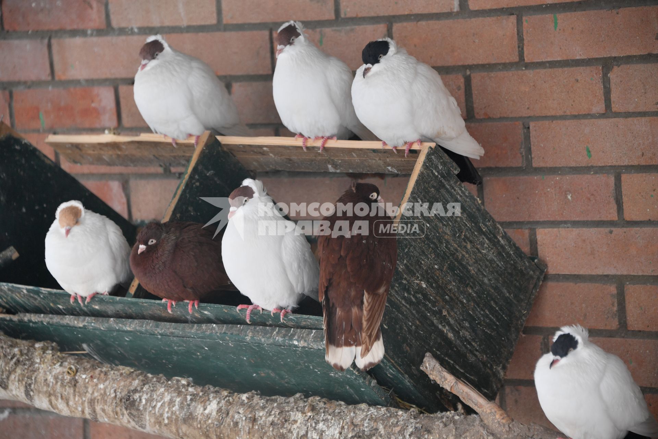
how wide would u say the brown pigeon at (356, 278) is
approximately 0.4 feet
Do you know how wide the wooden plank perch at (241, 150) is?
approximately 0.2 feet
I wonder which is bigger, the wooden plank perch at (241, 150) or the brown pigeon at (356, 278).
the wooden plank perch
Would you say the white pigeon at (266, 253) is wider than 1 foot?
no
